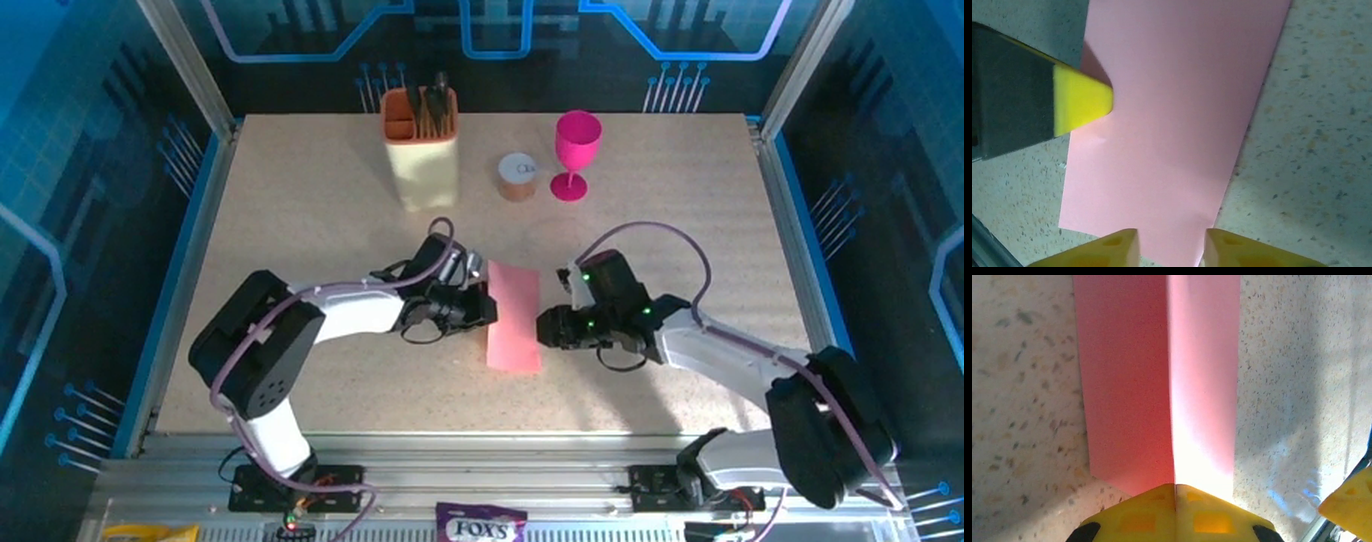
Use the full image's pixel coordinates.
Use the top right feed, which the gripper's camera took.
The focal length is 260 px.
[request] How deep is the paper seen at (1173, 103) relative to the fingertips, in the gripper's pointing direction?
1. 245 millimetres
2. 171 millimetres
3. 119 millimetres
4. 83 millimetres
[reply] 4.
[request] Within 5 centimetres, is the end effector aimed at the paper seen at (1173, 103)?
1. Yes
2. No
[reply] 1.
